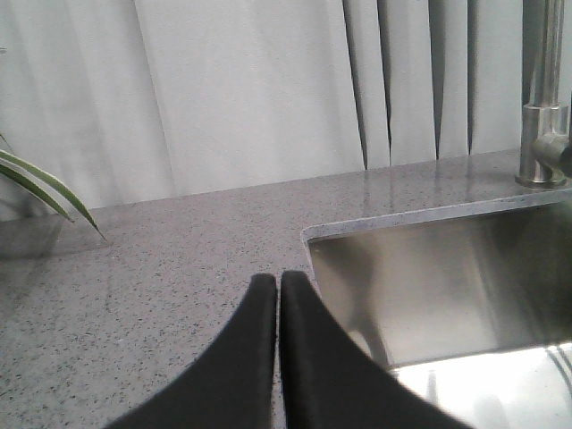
Distance from camera: which is greater, point (44,345) or point (274,26)?
A. point (44,345) B. point (274,26)
Answer:
B.
What's the range from the camera to point (475,375)?
A. 20.3 inches B. 10.5 inches
Answer:
A.
Range to point (283,104)?
A. 23.7 inches B. 47.2 inches
Answer:
A.
How far apart are point (114,123) and point (475,375) in real space, point to point?
A. 79.2 inches B. 21.4 inches C. 41.1 inches
Answer:
B.
